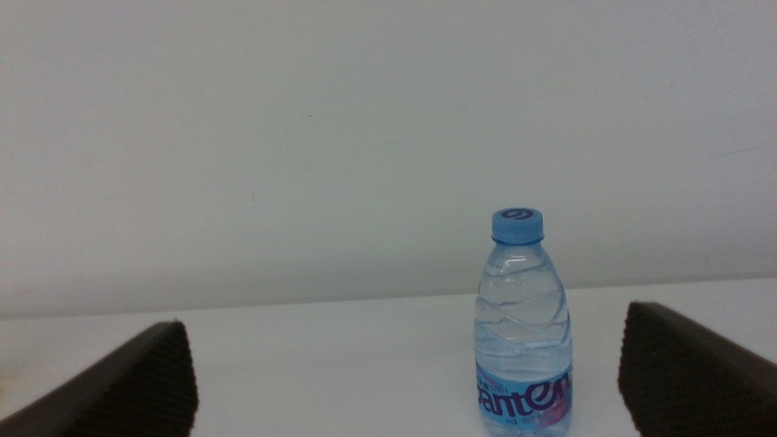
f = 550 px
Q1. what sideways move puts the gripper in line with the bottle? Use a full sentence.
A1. Compared with the fingertips, the bottle sits off to the side by 0.078 m to the right.

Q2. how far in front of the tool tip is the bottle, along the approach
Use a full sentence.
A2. The forward distance from the fingertips along the gripper's pointing direction to the bottle is 0.201 m.

